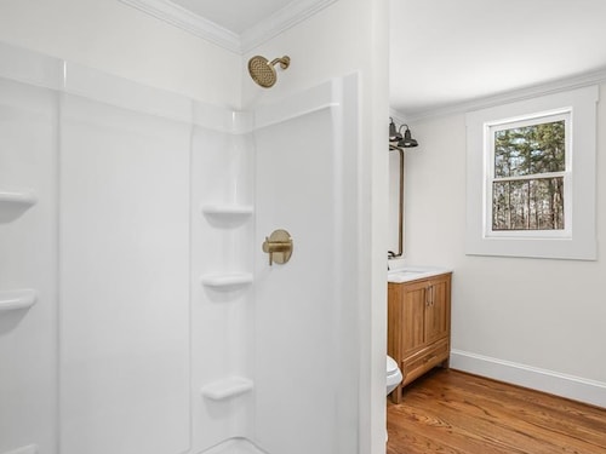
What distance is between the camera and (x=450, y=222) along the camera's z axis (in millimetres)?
3200

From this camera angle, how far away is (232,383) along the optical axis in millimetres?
1972

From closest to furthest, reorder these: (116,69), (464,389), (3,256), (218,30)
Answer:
(3,256) < (116,69) < (218,30) < (464,389)

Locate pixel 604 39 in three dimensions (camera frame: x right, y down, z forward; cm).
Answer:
(169, -105, 202)

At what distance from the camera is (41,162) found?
1.48 metres

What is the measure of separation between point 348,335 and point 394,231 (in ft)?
6.72

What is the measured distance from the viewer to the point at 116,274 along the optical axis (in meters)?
1.65

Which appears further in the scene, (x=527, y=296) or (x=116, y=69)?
(x=527, y=296)

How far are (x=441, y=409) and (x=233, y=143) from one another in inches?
84.9

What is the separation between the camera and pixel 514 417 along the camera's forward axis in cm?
230

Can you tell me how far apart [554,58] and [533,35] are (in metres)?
0.40

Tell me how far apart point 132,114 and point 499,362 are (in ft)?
9.93

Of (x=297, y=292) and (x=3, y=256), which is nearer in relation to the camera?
(x=3, y=256)

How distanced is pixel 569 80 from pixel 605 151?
1.86ft

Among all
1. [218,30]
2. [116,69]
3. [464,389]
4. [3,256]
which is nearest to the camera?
[3,256]

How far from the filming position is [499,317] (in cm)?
289

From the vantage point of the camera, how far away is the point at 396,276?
2668 millimetres

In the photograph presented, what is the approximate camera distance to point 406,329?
2605mm

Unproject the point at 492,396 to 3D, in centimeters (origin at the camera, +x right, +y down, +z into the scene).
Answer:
(138, 124, 261)

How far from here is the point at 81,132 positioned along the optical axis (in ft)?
5.13

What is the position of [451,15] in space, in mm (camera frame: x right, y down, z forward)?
(745, -1057, 1862)

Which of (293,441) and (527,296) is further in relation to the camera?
(527,296)

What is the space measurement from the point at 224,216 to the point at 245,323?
0.59m
